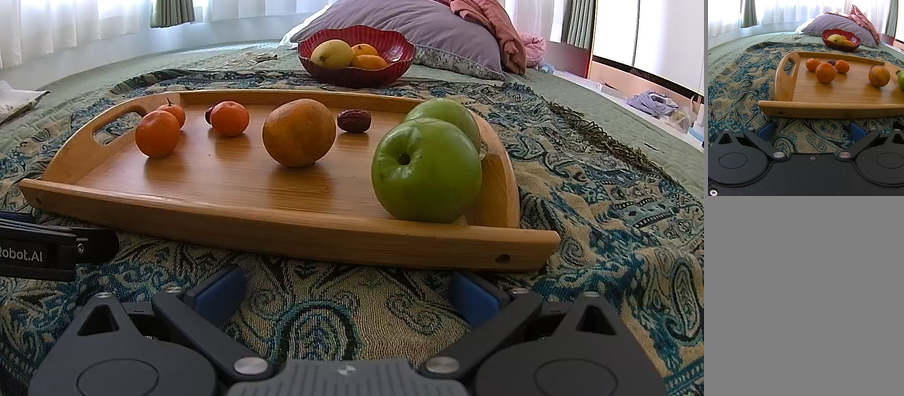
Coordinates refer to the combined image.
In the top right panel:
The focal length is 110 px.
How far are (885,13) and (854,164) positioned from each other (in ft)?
6.840

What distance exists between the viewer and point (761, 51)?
1.444 ft

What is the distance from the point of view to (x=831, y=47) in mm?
495

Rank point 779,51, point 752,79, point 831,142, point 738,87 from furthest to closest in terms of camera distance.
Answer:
point 779,51 → point 752,79 → point 738,87 → point 831,142

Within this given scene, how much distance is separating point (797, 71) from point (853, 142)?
189 mm

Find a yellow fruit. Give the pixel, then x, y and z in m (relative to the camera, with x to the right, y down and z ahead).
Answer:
[835, 39], at (0.135, -0.276, 0.467)

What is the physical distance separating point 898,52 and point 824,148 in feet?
4.096

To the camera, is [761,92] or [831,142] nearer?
[831,142]

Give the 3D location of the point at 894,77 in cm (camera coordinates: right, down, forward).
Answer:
(27.6, -6.1, 26.5)

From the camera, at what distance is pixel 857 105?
14.1 centimetres

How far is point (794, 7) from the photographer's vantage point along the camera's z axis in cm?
120.7

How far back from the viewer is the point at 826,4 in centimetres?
114.5

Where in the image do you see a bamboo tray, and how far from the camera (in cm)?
[843,108], 13.9 cm

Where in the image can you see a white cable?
(790,38)

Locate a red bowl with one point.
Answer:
(843,45)

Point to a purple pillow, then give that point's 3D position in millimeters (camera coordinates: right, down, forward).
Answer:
[836, 24], at (252, -641, 801)

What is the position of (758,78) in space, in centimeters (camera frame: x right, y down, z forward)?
(-10.8, -4.4, 23.8)

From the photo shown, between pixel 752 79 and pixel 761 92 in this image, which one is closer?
pixel 761 92

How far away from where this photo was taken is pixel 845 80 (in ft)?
0.758

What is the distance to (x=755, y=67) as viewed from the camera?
0.967 ft

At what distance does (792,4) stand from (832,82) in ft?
5.330

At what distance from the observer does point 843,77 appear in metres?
0.244
